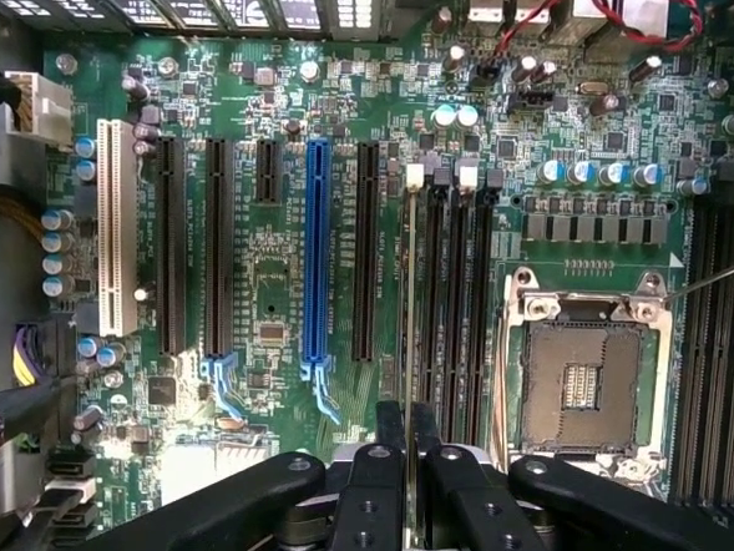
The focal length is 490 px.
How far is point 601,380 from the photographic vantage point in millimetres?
211

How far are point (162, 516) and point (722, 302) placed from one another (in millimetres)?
224

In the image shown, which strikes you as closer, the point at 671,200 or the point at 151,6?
the point at 151,6

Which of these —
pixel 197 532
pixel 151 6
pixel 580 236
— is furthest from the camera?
pixel 580 236

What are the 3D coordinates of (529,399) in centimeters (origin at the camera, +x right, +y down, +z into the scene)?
(7.0, 5.4, 21.2)

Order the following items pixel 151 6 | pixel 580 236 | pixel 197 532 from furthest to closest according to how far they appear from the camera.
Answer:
pixel 580 236, pixel 151 6, pixel 197 532

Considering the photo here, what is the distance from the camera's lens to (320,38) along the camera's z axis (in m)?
0.201

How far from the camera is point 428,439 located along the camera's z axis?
0.126 m

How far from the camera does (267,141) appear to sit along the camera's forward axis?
0.191 meters

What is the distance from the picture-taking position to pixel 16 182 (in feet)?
0.631

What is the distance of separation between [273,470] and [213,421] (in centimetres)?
12.4

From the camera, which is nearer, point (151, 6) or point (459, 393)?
point (151, 6)

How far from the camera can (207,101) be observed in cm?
20.0

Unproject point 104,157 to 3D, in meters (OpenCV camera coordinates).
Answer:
(-0.101, -0.045, 0.187)

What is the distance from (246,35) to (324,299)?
0.113 meters

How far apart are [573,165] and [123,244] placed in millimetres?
183

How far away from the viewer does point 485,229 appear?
0.662ft

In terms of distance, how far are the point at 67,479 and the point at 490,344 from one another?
191 mm

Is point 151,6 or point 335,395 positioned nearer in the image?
point 151,6

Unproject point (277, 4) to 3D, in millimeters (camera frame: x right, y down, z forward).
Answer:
(-32, -97, 174)

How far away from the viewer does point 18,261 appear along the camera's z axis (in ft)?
0.635

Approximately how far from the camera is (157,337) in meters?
0.199

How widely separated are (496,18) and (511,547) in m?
0.178
